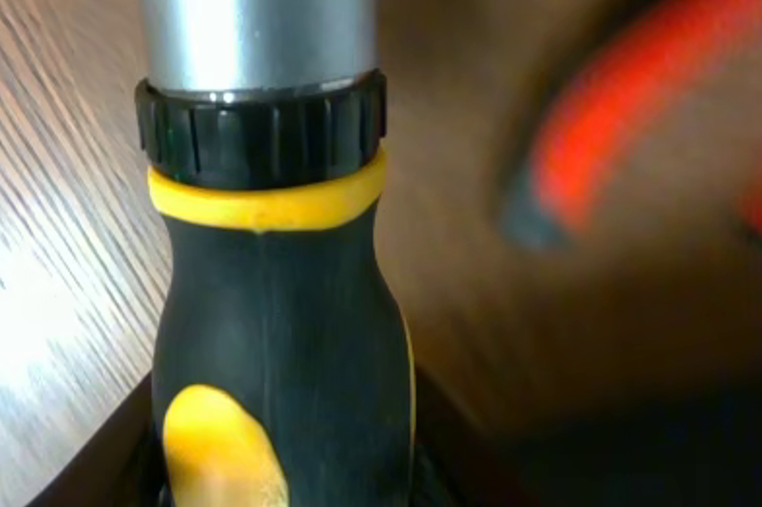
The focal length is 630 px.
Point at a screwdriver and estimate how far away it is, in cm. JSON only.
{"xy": [284, 379], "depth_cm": 6.4}
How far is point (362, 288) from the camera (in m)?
0.068
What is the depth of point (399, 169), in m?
0.122
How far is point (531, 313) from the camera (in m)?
0.150
